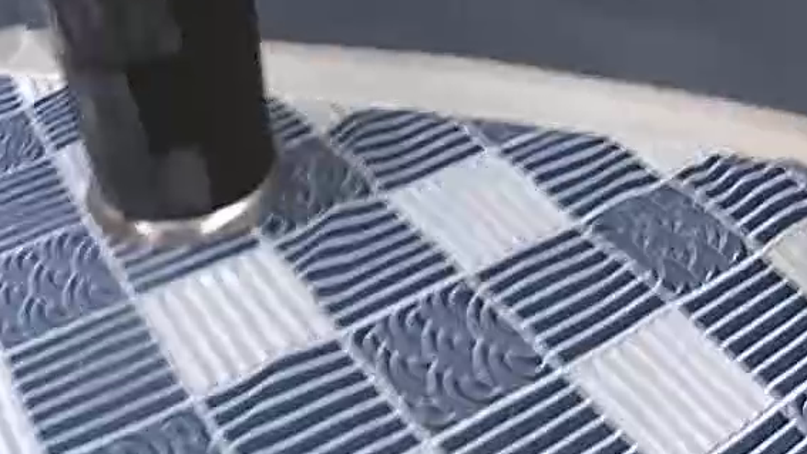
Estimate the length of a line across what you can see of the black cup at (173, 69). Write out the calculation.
Actual size ~ 9.6 cm
Endpoints: (67, 83), (260, 58)
Size in pixels = sqrt((260 - 67)**2 + (83 - 58)**2) = 195 px
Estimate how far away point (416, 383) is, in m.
0.384
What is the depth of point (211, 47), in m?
0.401
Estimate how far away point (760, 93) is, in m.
0.480
